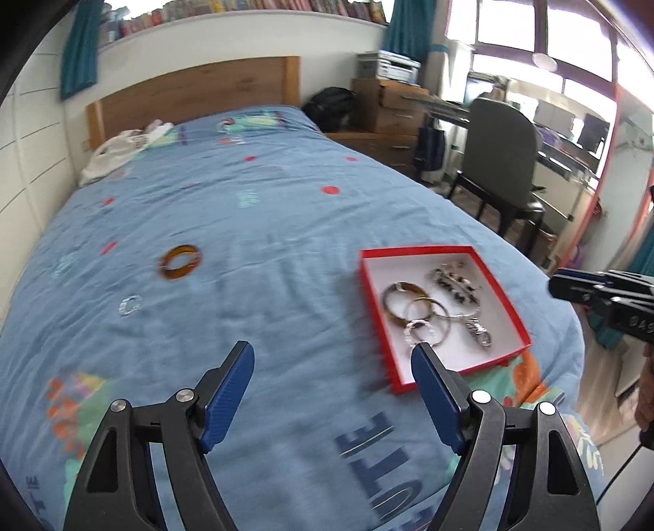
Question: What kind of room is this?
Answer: A bedroom

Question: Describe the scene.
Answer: A gripper reaches over a bed with a blue patterned cover, where a shallow red and white box holds several bracelet-like rings and other jewelry-like items. Two more rings lie loose on the cover. Behind the bed are a wooden headboard, a row of books on a ledge, a grey chair, a desk and bright windows.

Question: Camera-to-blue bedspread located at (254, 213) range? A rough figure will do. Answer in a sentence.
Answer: Judging by eye, the blue bedspread located at (254, 213) is 50 centimeters from the camera.

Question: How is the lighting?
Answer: Bright daylight comes through the windows at the upper right, which look overexposed.

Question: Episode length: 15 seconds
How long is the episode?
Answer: 15 seconds

